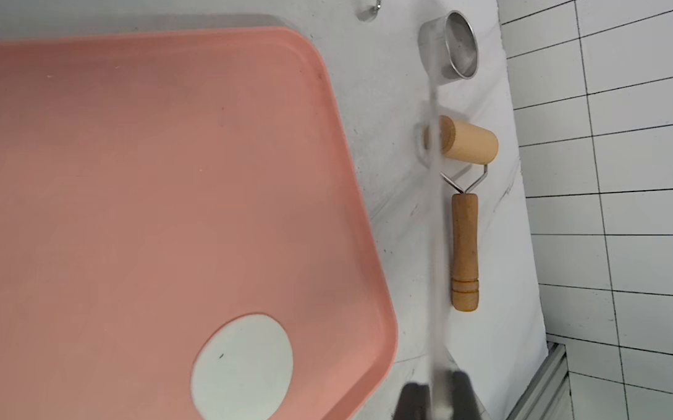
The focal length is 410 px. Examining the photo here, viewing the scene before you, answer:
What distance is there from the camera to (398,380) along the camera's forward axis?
1.304 ft

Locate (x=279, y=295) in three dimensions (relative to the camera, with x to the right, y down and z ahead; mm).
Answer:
(-37, 54, 310)

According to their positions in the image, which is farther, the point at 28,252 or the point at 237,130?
the point at 237,130

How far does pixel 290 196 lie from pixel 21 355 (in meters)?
0.159

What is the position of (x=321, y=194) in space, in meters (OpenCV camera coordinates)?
(-0.010, -0.013, 0.336)

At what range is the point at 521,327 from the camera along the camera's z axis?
1.974 ft

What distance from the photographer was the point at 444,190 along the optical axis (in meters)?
0.463

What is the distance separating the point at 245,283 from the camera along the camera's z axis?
29.3cm

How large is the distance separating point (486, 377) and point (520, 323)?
126mm

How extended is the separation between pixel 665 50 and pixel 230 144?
550 millimetres

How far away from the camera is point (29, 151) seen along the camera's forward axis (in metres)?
0.218

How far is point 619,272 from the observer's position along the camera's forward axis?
0.565 meters

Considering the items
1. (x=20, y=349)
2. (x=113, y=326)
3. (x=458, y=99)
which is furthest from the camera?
(x=458, y=99)

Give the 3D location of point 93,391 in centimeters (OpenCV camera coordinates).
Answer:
(-11.5, 8.0, 23.6)

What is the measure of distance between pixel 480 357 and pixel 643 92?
1.297 feet

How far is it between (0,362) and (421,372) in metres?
0.321

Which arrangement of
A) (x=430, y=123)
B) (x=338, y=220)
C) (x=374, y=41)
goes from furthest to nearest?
(x=430, y=123), (x=374, y=41), (x=338, y=220)

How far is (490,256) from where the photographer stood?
54.7 cm

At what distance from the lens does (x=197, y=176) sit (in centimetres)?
27.0

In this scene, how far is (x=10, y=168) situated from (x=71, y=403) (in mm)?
105

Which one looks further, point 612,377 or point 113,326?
point 612,377

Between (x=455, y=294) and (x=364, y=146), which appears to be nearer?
(x=364, y=146)

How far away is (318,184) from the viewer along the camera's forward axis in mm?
334
